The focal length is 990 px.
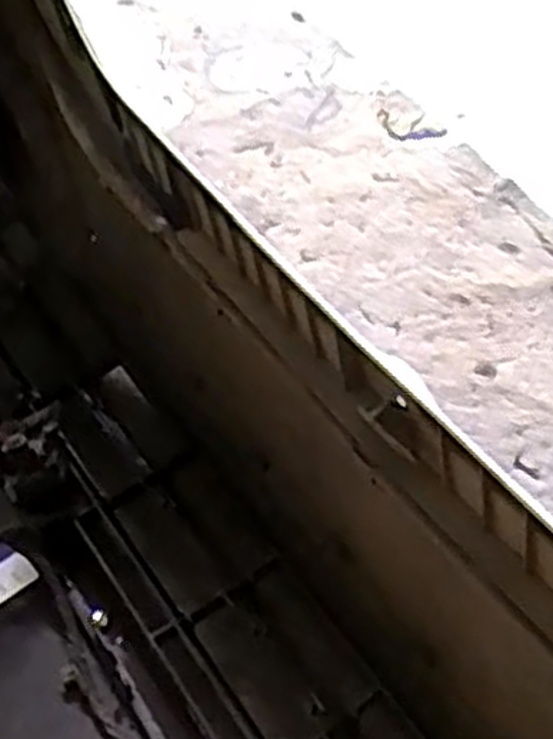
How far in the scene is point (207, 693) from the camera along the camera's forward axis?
629 millimetres

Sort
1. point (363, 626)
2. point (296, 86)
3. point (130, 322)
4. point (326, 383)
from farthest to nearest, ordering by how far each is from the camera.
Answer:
point (296, 86)
point (130, 322)
point (363, 626)
point (326, 383)

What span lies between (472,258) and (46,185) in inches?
15.75

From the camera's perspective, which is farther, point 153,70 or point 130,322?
point 153,70

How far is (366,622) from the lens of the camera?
0.67m

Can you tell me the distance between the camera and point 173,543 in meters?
0.72

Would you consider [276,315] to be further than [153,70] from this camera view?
No

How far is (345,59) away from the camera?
128.3 cm

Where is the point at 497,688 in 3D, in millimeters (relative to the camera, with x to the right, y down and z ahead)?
(129, 185, 556)

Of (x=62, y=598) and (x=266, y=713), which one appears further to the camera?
(x=62, y=598)

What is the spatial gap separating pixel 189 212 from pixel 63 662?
31.8 cm

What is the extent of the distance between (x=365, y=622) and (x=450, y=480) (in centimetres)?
21.8

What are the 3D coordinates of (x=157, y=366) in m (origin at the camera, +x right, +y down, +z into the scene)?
(-0.098, -0.001, 0.835)

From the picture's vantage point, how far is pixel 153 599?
68.5 cm

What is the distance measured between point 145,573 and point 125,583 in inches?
0.61

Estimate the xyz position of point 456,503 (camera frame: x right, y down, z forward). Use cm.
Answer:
(9.1, 6.8, 49.2)

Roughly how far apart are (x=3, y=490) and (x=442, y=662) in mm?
376

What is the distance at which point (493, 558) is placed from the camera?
47.4 cm

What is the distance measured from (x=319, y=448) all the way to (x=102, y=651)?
0.673 feet

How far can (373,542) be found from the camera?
0.64 meters

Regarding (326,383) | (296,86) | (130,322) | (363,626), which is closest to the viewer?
(326,383)

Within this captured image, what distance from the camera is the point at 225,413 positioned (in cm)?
79.2

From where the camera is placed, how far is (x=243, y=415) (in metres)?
0.78
